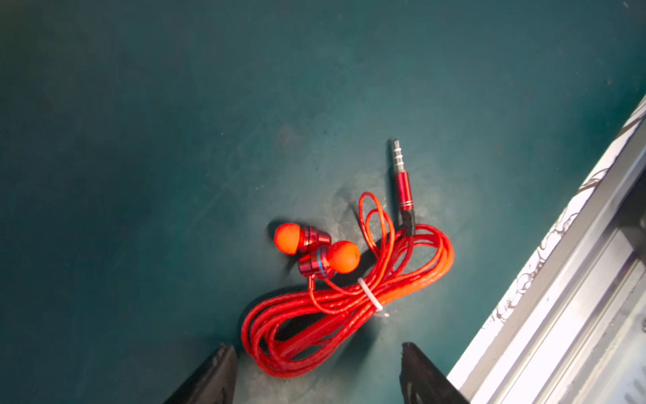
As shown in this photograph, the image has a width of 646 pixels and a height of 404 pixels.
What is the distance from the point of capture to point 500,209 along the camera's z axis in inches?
4.89

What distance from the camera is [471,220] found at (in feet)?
0.40

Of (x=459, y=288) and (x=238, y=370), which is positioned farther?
(x=459, y=288)

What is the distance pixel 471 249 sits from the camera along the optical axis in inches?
4.80

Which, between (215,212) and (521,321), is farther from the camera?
(521,321)

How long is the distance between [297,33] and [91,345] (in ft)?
0.48

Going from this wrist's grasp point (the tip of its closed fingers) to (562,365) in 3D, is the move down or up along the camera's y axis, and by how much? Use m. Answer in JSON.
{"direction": "down", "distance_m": 0.039}

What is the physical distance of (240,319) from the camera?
10.0 centimetres

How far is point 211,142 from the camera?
0.304 feet

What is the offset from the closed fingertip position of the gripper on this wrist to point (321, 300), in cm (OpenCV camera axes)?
(0.0, -1.5, 0.1)

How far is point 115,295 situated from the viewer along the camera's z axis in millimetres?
89

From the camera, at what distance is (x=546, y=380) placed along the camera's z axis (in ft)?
0.46

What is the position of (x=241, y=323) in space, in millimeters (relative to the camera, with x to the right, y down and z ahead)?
(-35, 46, 100)

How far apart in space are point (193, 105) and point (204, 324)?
85mm

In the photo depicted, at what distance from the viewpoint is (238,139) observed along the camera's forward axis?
0.10 meters

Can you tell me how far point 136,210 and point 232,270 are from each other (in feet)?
0.14

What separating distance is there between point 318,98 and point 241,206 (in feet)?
0.18

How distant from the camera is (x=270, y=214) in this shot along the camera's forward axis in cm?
9.9

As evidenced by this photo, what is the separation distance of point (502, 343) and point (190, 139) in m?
0.19

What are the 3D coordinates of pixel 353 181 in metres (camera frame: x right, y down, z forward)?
(0.015, -0.013, 0.106)

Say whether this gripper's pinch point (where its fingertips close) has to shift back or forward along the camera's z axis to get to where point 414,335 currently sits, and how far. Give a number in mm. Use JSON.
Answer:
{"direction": "forward", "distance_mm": 23}

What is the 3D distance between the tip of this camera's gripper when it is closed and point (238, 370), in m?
0.04

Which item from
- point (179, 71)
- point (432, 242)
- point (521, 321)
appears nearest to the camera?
point (179, 71)

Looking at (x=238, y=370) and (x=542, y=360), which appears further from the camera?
(x=542, y=360)

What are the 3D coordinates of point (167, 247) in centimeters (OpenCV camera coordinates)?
(-6.2, 1.3, 9.2)

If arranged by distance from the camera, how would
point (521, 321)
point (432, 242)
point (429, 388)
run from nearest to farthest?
point (429, 388) < point (432, 242) < point (521, 321)

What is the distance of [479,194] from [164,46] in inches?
6.21
